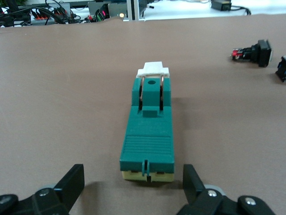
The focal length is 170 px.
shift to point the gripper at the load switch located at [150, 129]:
16 mm right; 44 mm up.
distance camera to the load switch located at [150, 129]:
158 mm.
